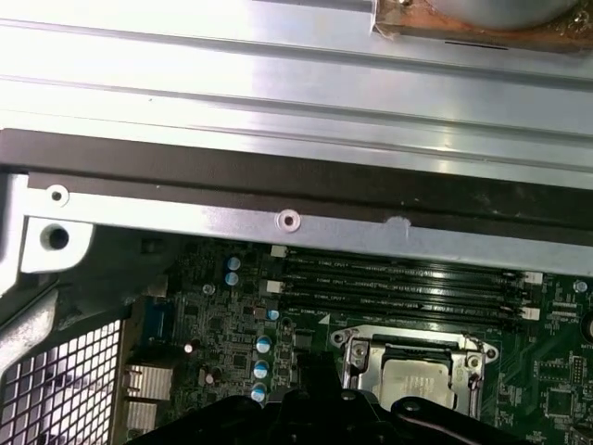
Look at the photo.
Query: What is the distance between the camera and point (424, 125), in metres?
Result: It's 0.256 m away.
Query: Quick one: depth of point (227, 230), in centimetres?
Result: It's 7.8 cm away.
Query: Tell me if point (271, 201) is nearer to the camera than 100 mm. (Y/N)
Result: Y
